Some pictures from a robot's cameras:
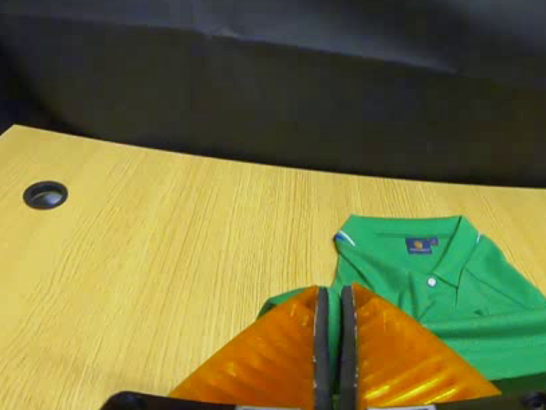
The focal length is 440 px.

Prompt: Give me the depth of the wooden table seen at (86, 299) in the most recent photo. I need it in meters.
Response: about 0.333 m

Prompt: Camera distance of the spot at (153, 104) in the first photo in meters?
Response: about 0.506 m

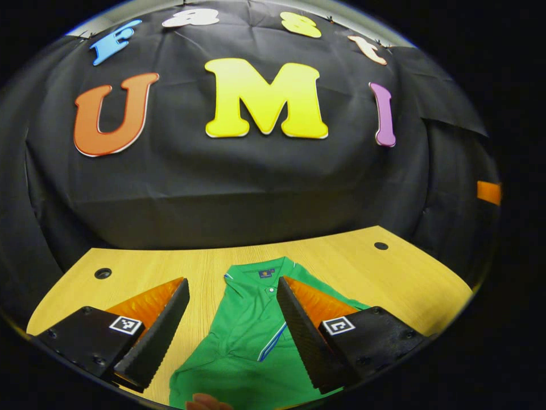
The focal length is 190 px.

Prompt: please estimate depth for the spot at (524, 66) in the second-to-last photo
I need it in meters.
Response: about 0.426 m

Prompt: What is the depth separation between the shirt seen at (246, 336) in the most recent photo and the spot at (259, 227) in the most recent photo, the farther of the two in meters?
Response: about 0.301 m

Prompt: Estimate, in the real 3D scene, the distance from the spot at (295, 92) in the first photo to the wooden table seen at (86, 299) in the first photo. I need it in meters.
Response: about 0.338 m

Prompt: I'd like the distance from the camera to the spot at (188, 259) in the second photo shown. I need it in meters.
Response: about 0.404 m

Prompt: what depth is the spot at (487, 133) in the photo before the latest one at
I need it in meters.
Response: about 0.496 m

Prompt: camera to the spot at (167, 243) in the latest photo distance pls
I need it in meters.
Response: about 0.442 m

